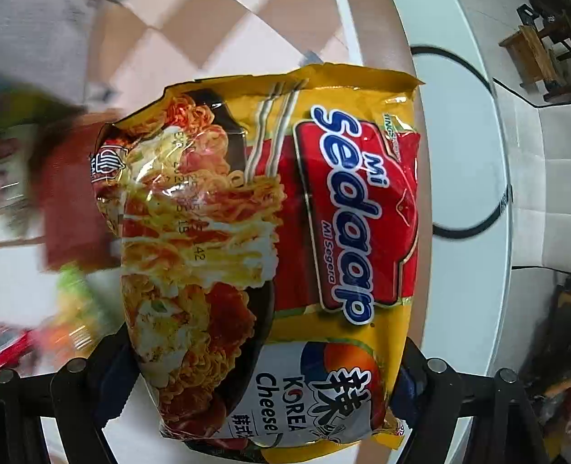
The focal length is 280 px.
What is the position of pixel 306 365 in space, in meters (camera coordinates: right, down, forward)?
(0.007, 0.037, 0.073)

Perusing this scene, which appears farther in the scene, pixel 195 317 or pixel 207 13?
pixel 207 13

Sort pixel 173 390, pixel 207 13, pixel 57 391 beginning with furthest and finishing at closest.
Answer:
pixel 207 13
pixel 173 390
pixel 57 391

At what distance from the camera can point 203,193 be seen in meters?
0.070

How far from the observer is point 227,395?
72 mm

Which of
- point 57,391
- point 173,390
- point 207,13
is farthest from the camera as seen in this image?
point 207,13

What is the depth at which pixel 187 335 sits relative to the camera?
7.2 centimetres

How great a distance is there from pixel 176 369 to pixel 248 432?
3.3 cm

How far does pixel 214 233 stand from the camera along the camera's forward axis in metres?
0.071

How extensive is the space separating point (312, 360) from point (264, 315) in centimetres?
1.9

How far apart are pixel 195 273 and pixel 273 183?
0.102 ft

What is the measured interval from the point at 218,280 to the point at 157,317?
0.021 metres

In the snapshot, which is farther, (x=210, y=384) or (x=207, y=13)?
(x=207, y=13)

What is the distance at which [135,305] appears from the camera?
70 mm

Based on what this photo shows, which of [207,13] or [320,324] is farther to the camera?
[207,13]

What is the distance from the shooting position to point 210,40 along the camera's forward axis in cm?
13.3

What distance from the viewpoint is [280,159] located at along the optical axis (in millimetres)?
71

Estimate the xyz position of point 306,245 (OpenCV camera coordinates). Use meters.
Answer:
(0.005, 0.003, 0.072)

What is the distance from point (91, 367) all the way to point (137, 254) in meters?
0.039

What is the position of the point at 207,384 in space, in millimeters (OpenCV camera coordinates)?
(-22, 45, 72)

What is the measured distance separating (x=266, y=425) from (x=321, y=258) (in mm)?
57

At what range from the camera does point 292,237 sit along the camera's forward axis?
7.2cm

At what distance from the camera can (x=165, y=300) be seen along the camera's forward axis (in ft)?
0.231
